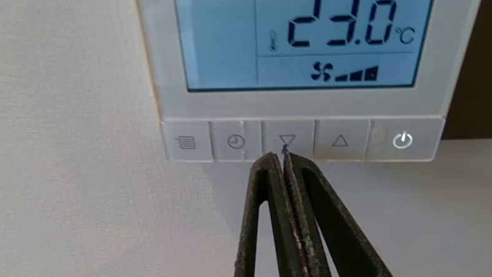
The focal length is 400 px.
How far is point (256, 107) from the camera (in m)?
0.120
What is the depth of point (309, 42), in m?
0.108
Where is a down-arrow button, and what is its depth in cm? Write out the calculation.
Location: (291, 132)
Endpoints: (263, 139), (314, 139)
Apparent size = 314 - 263 = 51 px
Physical size: about 1.6 cm
Distance = focal length * physical size / apparent size = 400 * 1.6 / 51 = 12.5 cm
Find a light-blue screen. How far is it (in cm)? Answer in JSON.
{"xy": [301, 21], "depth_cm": 10.5}
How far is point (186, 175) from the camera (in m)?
0.160
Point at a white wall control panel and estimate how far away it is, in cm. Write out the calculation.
Location: (303, 108)
Endpoints: (149, 60), (462, 60)
Apparent size = 462 - 149 = 313 px
Physical size: about 8.5 cm
Distance = focal length * physical size / apparent size = 400 * 8.5 / 313 = 10.9 cm
